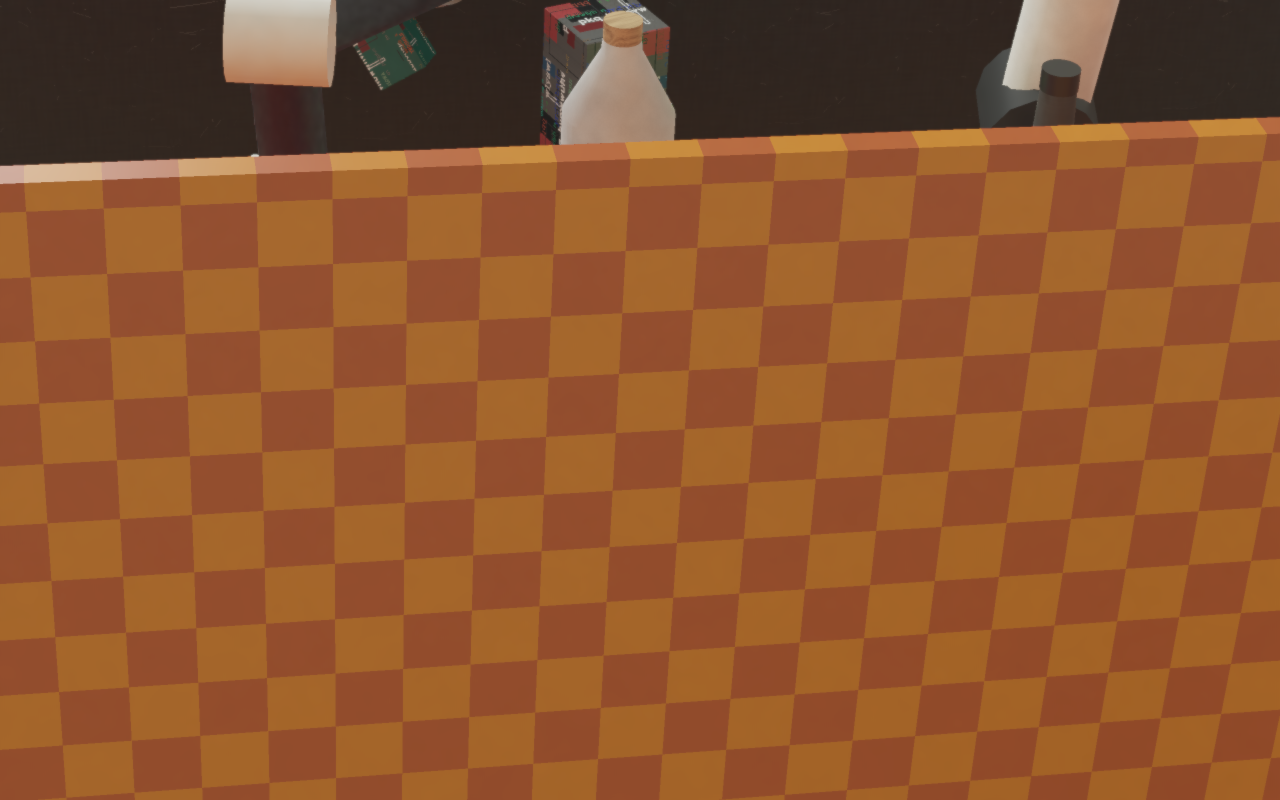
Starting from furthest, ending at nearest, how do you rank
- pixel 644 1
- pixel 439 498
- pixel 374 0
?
pixel 644 1 → pixel 374 0 → pixel 439 498

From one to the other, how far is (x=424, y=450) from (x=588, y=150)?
214 millimetres

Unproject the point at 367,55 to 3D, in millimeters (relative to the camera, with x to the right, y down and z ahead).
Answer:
(-243, -307, 2735)

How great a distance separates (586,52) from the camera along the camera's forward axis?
249.9 cm

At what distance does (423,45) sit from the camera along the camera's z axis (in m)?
2.75

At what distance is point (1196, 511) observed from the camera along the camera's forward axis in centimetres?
195.3

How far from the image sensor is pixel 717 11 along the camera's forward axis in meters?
2.87

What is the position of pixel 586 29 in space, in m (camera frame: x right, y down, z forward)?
(-0.044, -0.304, 2.517)

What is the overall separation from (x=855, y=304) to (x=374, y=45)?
3.320ft

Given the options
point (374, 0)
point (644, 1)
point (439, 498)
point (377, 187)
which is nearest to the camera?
point (377, 187)

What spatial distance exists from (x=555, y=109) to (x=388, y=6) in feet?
1.15

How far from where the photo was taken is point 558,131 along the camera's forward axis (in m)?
2.58

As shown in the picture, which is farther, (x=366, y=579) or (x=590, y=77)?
(x=590, y=77)

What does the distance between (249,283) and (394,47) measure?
1014 millimetres

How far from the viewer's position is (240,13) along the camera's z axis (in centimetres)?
210.2

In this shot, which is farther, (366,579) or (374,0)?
(374,0)

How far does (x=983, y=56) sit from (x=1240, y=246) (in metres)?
1.13

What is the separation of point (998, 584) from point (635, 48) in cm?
58.5

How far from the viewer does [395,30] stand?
2720mm

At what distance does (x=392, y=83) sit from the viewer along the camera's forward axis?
274.1 cm

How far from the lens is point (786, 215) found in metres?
1.78

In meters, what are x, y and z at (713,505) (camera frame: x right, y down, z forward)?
(0.045, 0.065, 1.885)
